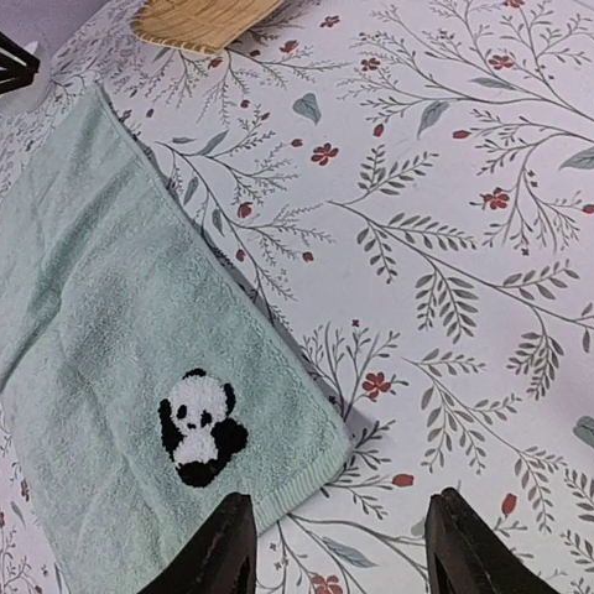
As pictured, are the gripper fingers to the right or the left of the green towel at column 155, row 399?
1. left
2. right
2.
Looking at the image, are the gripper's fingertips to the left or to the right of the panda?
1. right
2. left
1.
